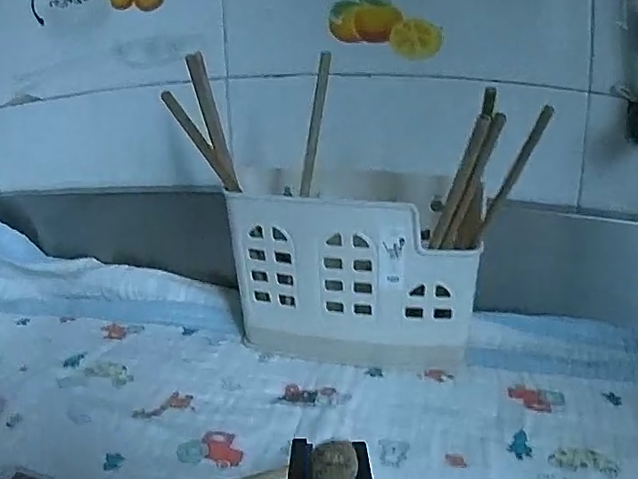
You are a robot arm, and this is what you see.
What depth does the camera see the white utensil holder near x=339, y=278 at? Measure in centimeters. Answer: Approximately 41.0 cm.
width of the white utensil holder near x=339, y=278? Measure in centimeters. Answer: Approximately 18.6 cm.
